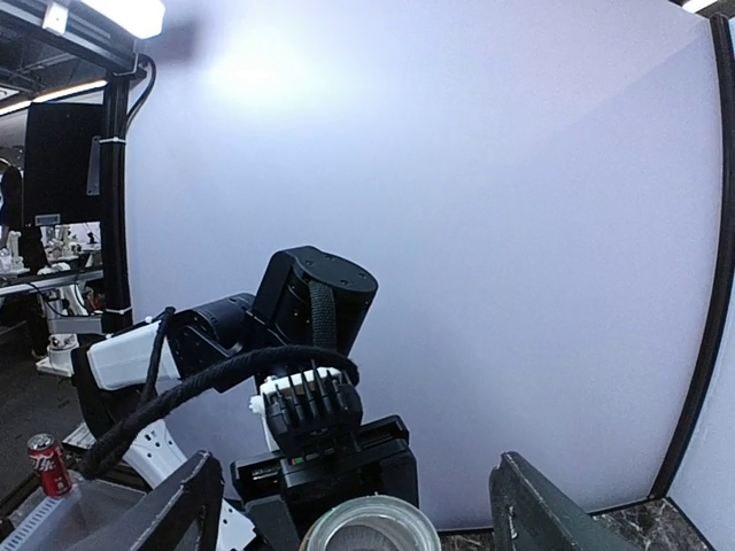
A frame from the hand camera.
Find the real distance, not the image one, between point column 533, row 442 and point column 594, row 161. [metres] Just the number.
0.448

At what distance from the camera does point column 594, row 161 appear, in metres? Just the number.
0.477

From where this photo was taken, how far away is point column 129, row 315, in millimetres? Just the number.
528

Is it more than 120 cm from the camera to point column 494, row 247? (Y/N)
N

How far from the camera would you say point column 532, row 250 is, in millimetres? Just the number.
504

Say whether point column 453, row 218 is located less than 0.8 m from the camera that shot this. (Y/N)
Y

